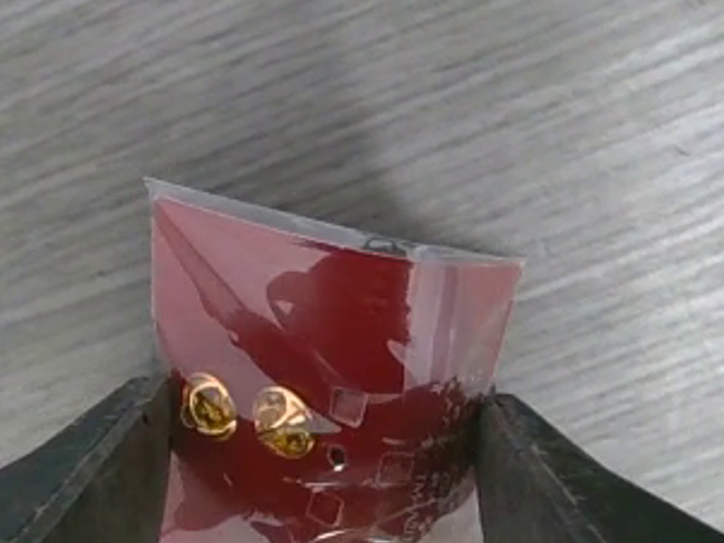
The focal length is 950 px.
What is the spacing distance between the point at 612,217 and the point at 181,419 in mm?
72

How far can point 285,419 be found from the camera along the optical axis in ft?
0.43

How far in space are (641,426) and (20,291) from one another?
0.333 ft

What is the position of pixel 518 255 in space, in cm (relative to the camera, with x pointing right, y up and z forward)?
(2.4, 0.2, 14.7)

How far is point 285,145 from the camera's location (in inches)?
5.62

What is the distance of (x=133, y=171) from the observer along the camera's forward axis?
0.14 meters

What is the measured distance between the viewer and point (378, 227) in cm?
14.6

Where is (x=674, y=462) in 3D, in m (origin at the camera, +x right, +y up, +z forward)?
(0.051, -0.031, 0.155)

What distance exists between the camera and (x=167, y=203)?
5.16 inches

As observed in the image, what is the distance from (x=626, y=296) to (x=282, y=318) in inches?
2.24

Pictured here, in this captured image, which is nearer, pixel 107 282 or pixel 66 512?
pixel 66 512

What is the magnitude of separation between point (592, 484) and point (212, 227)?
0.196 ft

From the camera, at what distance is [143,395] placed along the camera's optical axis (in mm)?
137

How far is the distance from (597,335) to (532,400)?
0.048 feet

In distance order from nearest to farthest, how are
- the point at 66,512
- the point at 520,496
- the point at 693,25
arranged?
the point at 66,512
the point at 520,496
the point at 693,25

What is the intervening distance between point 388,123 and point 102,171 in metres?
0.04

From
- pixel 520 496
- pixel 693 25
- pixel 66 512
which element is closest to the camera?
pixel 66 512

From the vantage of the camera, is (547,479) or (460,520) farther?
(460,520)

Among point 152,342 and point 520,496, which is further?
point 152,342

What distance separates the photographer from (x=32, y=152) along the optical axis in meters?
0.14

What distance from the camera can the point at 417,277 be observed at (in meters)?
0.12

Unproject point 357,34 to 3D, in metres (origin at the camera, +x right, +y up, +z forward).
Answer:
(-0.001, 0.035, 0.140)

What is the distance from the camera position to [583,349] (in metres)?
0.15
